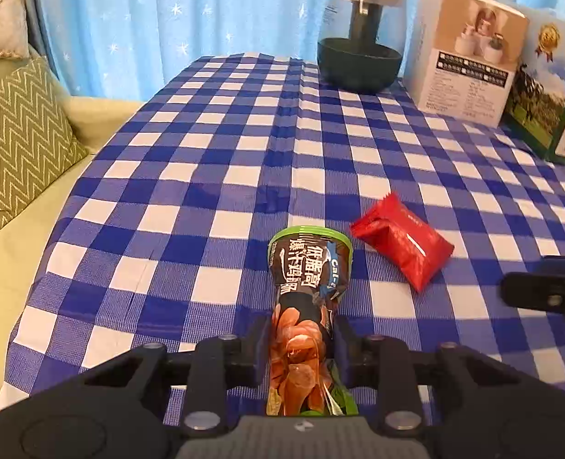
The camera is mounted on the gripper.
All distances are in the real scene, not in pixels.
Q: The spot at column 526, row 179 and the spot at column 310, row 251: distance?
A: 31.0cm.
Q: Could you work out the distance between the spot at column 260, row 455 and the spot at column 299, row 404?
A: 7.6cm.
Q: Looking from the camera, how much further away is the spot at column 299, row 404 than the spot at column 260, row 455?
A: 7.0cm.
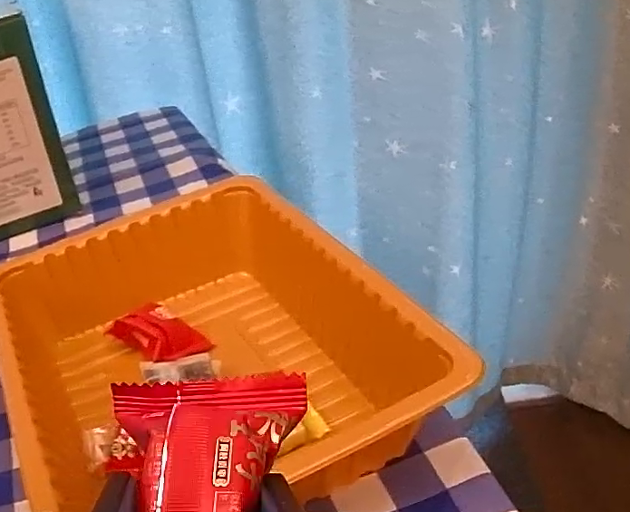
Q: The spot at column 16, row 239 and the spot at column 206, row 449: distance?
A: 53.1cm.
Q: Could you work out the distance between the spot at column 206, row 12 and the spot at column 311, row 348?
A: 60.2cm.
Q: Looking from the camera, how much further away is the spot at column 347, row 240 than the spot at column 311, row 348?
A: 62.5cm.
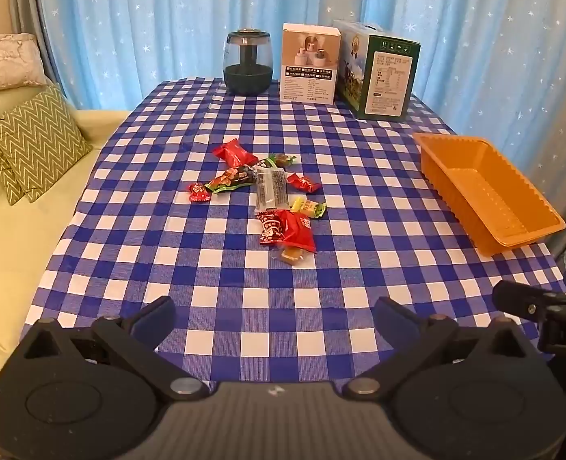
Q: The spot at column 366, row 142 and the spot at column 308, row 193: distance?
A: 20.9cm.
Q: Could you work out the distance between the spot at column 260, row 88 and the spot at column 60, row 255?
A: 59.4cm.
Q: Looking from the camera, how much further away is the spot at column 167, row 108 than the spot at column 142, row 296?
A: 33.6cm.
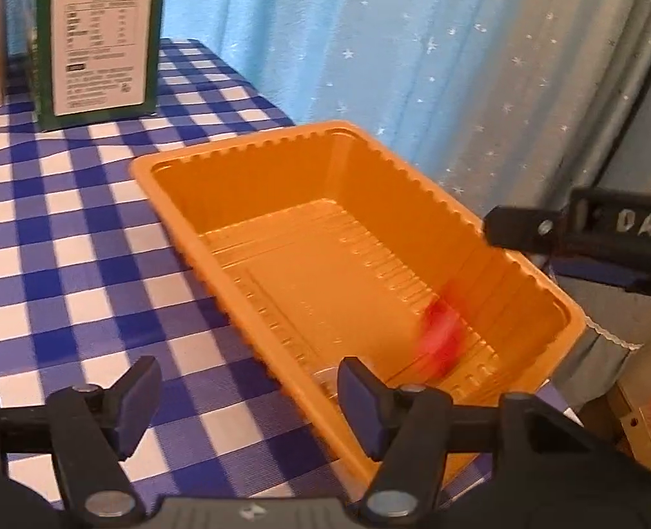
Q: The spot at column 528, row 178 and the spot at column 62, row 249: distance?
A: 106.9cm.
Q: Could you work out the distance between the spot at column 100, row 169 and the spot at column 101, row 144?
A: 4.8cm.
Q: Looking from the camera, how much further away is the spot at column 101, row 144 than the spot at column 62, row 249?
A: 10.1cm.
